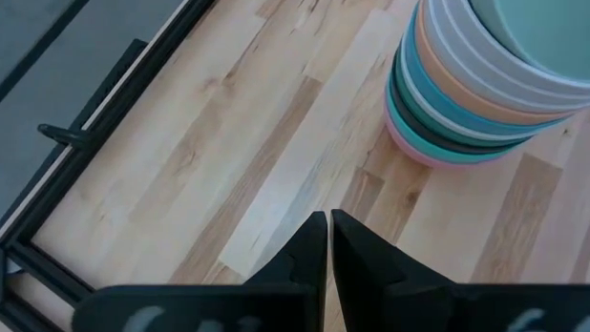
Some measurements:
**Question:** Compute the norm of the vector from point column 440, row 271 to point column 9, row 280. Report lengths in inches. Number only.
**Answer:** 20.5

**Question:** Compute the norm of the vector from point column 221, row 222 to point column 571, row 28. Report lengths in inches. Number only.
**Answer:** 14.0

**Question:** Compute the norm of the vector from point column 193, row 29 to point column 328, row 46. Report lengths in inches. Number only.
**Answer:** 8.2

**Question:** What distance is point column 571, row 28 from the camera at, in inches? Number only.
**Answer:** 6.6

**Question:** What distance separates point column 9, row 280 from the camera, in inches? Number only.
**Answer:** 14.9

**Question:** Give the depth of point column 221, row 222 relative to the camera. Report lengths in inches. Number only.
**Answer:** 15.1

